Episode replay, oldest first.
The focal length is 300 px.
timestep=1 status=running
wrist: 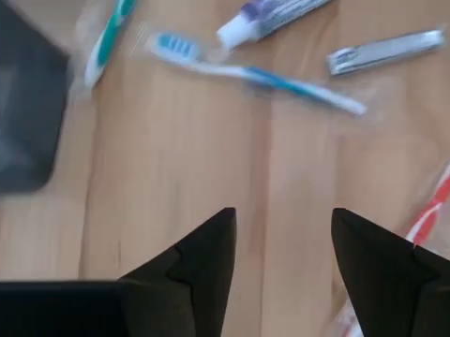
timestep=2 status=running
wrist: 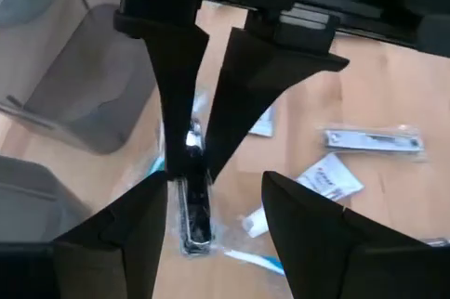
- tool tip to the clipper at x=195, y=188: 2.0 centimeters
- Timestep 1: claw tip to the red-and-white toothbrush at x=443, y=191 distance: 13.8 centimeters
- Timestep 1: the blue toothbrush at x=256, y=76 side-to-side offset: left 1.2 centimeters
